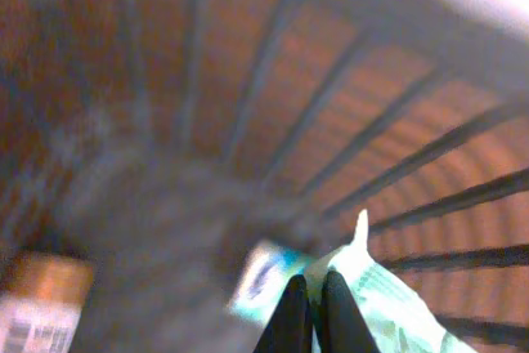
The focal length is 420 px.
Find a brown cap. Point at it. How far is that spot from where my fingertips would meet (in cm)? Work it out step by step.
Where the fingertips would meet: pixel (314, 297), depth ≈ 9.5 cm
Brown cap: pixel (49, 277), depth ≈ 27.5 cm
Forward = object depth - fingertip depth = 27.5 - 9.5 = 18.0 cm
Right of the fingertips ≈ -17.8 cm
Down from the fingertips ≈ 5.2 cm
Total distance = √(forward² + right² + down²) = √(18.0² + (-17.8)² + 5.2²) = 25.8 cm
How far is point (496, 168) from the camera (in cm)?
21.5
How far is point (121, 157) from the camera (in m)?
0.35
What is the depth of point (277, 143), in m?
0.31
